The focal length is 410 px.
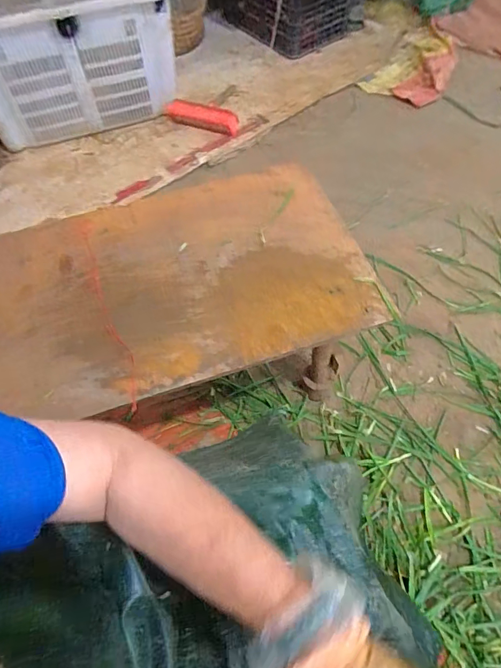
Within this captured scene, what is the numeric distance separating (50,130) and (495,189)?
4.679 feet

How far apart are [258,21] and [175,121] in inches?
30.16

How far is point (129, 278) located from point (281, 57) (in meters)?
1.494

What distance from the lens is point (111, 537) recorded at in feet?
1.170

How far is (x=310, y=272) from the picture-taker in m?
0.695

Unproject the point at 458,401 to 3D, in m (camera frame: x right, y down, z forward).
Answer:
(0.478, 0.162, 0.919)

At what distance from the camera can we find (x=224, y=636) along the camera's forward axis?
0.355 metres

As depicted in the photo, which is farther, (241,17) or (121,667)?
(241,17)

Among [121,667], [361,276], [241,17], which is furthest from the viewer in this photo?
[241,17]

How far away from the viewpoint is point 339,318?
63.9 cm

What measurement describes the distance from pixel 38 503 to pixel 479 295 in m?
1.146

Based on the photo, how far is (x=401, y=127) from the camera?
148.7 centimetres

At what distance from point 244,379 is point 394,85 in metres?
1.349

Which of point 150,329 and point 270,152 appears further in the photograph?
point 270,152

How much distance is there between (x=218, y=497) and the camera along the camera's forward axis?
28.5 centimetres

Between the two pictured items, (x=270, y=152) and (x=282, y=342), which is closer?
(x=282, y=342)

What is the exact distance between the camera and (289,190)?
793 mm

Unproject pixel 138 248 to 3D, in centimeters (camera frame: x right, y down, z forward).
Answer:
(-19.3, -14.1, 72.1)

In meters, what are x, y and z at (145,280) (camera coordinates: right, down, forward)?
(-0.174, -0.083, 0.689)

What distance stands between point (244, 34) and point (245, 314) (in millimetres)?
1695

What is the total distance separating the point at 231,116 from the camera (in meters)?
1.414

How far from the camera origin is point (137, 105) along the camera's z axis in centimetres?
142.6

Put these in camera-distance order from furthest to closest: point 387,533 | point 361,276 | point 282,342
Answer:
point 387,533 > point 361,276 > point 282,342
